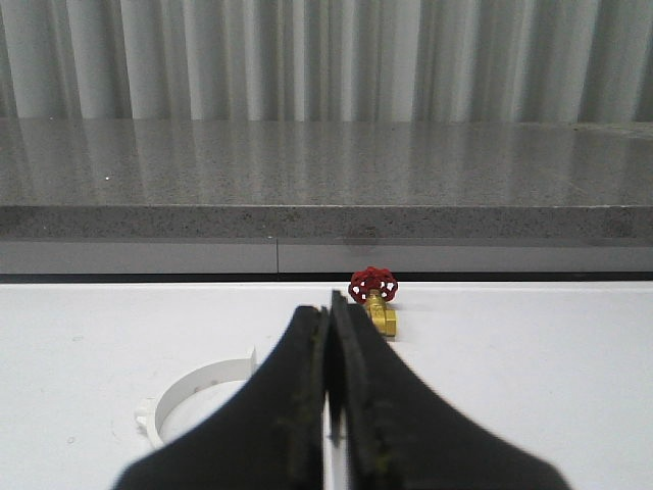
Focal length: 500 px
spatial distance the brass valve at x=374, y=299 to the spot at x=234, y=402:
0.434 m
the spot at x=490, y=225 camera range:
0.570 m
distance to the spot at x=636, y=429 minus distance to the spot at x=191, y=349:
-0.101 m
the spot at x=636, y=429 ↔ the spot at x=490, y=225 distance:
0.254 m
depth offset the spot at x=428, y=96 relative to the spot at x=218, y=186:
0.431 m
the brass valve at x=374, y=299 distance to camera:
0.503 m
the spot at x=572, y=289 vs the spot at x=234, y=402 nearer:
the spot at x=234, y=402
